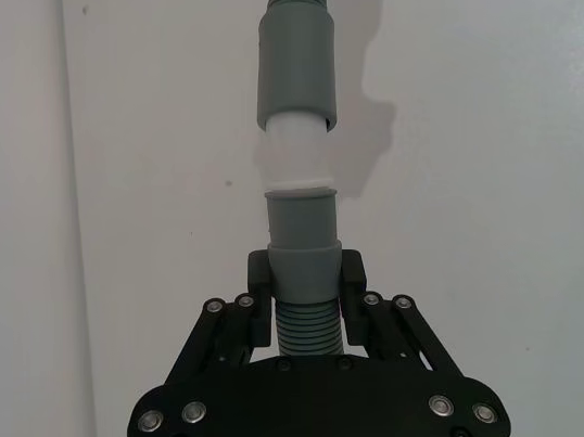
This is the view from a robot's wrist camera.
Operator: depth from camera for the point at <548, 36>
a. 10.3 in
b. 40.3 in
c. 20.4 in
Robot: a
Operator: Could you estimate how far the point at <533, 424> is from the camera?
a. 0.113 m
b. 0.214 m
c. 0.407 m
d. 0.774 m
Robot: b
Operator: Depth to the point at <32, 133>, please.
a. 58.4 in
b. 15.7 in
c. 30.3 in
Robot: b
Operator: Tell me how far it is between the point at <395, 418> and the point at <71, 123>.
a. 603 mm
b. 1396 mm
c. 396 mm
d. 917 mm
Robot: c
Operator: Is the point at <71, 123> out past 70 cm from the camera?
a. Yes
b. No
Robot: b
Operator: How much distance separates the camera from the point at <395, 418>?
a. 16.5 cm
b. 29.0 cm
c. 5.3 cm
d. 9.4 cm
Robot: d
